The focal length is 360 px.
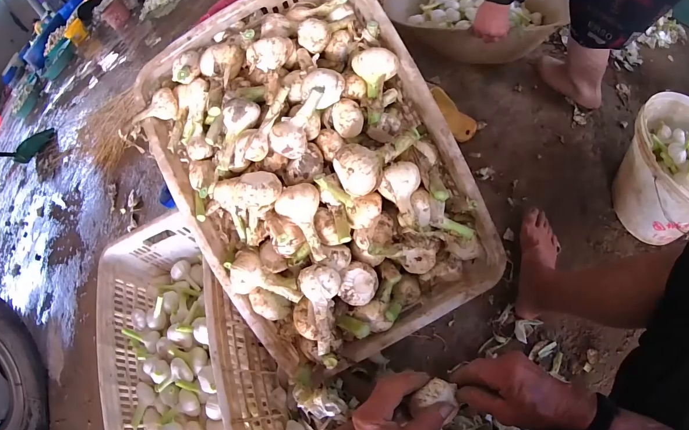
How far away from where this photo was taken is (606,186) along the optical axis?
2.267 ft

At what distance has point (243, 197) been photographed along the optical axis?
399mm

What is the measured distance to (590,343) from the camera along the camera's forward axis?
1.845 ft

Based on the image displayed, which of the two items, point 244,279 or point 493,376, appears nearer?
point 493,376

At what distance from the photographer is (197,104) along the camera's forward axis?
1.411 feet

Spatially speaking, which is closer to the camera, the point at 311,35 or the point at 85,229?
the point at 311,35

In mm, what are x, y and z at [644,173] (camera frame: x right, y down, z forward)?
(544, -92, 485)

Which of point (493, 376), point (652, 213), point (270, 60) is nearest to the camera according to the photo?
point (493, 376)

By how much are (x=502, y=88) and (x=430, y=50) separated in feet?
0.757

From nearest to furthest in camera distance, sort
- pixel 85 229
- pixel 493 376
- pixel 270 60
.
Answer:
pixel 493 376
pixel 270 60
pixel 85 229

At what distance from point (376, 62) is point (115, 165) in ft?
4.588

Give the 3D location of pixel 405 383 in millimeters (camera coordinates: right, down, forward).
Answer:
(58, 172, 333)

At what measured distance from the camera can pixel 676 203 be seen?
1.425 feet

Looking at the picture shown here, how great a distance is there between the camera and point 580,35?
1.919ft

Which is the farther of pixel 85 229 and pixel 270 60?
pixel 85 229

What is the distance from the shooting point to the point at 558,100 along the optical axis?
825 mm

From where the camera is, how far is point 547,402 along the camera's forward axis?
26.5 cm

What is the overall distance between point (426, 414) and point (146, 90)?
1.781 feet

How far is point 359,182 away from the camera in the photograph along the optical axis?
0.393 meters

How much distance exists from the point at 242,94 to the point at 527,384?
461 millimetres

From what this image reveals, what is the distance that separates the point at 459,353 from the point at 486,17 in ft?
2.396

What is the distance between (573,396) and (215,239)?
1.584 ft

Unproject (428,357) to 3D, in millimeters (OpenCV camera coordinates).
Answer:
(161, 282, 655)
